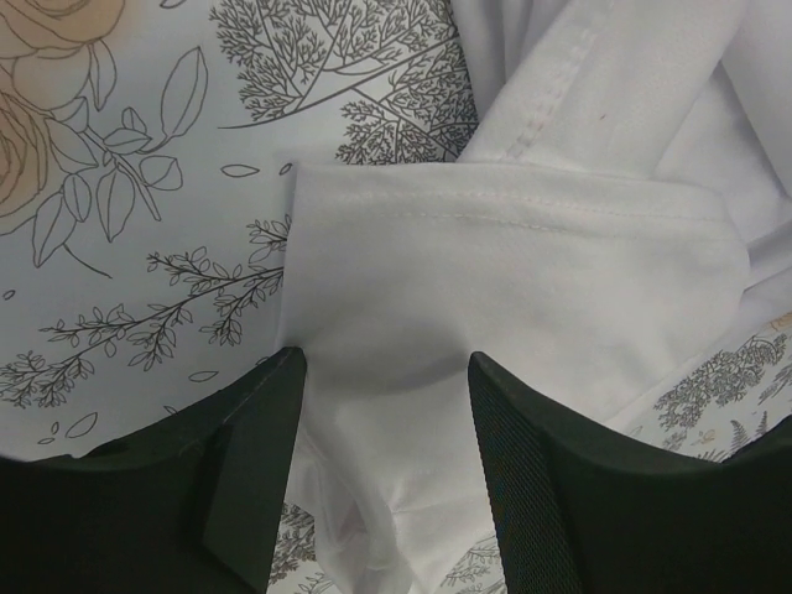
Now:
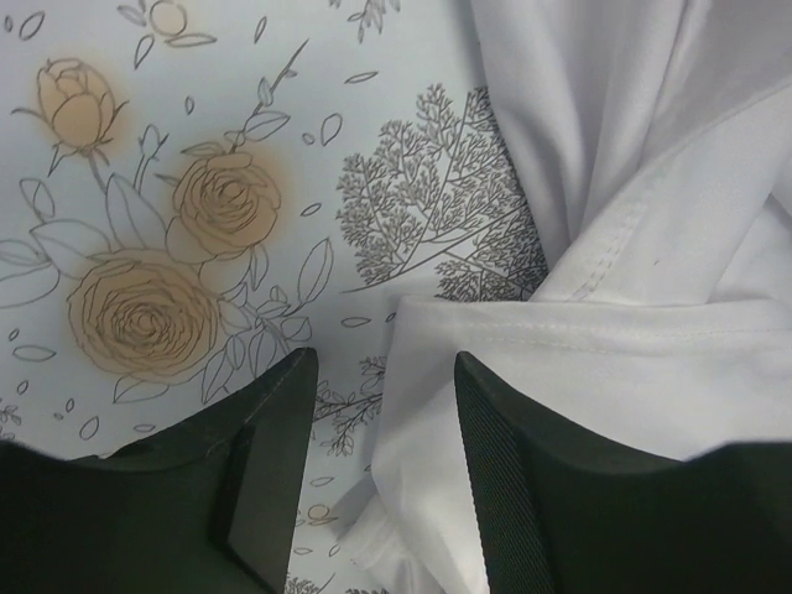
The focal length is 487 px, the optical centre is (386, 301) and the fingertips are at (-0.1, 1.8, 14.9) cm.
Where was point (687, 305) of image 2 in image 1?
[630, 177]
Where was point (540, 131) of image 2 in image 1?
out of view
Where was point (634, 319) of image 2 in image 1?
[573, 189]
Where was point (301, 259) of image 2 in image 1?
[163, 72]
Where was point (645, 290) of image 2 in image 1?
[587, 151]
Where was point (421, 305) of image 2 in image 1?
[327, 170]
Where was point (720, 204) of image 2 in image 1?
[675, 44]
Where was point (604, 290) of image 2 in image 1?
[542, 146]
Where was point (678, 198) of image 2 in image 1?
[631, 30]
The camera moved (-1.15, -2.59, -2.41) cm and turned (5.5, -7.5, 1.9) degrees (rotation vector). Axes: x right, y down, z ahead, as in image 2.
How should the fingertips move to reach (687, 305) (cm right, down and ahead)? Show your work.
Same point in image 1: (630, 177)
Lens distortion: small
Without the rotation = (630, 177) rotated by (-5.5, 7.5, -1.9) degrees = (706, 209)
Parallax in y = 209 - 305 = -96 px
Pixels from centre = 209 - 301 = -92 px
Depth = (focal length * move down - pixels from centre * move ahead) / parallax = (487 * (-2.59) - (-92) * (-2.41)) / (-96) = (-1261.33 - 221.72) / (-96) = -1483.05 / (-96) = 15.4 cm
Right of the camera = (x - centre x) * depth / focal length = (687 - 386) * 15.4 / 487 = 9.5 cm
Down from the camera = (y - centre y) * depth / focal length = (305 - 301) * 15.4 / 487 = 0.1 cm
From the fingertips = (right, down, depth) - fingertips = (9.5, 0.1, 15.4) - (-0.1, 1.8, 14.9) = (9.6, -1.7, 0.5) cm
Would closing now pinch that exact spot? no
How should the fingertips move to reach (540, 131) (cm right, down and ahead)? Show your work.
Same point in image 1: out of view, so can't triangulate
Depth ~ 13.4 cm
Right of the camera = (x - centre x) * depth / focal length = (540 - 386) * 13.4 / 487 = 4.2 cm
Down from the camera = (y - centre y) * depth / focal length = (131 - 301) * 13.4 / 487 = -4.7 cm
From the fingertips = (right, down, depth) - fingertips = (4.2, -4.7, 13.4) - (-0.1, 1.8, 14.9) = (4.3, -6.5, -1.5) cm
Would closing now pinch that exact spot? no
